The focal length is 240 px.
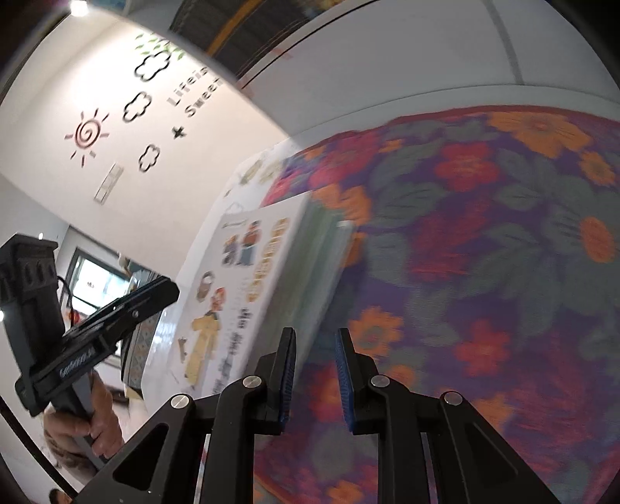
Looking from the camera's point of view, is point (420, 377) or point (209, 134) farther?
point (209, 134)

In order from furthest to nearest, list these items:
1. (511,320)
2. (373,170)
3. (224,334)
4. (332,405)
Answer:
(373,170) > (224,334) > (332,405) > (511,320)

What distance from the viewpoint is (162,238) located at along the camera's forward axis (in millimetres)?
1260

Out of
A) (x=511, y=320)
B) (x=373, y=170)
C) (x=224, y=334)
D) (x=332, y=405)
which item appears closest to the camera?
(x=511, y=320)

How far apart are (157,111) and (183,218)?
78.3 centimetres

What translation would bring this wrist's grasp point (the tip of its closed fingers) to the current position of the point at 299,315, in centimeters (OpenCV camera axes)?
(-1.1, -0.5, 5.7)

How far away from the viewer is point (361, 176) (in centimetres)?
22.8

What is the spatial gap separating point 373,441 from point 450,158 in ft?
0.735

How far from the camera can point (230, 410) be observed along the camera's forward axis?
62 mm

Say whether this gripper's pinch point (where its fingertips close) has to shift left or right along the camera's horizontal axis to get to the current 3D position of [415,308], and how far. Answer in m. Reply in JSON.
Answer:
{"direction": "right", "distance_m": 0.064}

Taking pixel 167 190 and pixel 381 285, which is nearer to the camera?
pixel 381 285

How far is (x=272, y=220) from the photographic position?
203 millimetres

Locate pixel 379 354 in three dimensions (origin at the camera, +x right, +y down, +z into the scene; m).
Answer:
(0.043, 0.051, 0.144)

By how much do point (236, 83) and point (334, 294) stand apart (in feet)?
1.567

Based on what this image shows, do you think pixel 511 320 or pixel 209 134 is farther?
pixel 209 134

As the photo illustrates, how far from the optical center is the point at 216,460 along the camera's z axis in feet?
0.139

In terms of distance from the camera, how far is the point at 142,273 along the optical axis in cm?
130.1

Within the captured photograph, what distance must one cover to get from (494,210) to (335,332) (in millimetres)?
147

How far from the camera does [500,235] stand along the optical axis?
4.65 inches

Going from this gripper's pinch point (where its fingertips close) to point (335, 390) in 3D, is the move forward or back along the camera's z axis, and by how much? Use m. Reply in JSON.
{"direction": "forward", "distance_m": 0.022}

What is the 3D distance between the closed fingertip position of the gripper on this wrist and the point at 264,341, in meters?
0.055

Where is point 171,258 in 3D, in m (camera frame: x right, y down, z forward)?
(-0.888, -0.100, 1.325)

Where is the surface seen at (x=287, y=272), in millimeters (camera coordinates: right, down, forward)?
(-19, -2, 179)

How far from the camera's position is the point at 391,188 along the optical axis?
195 mm

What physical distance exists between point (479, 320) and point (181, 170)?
1615mm

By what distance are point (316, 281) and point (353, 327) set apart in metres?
0.050

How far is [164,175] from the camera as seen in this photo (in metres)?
1.185
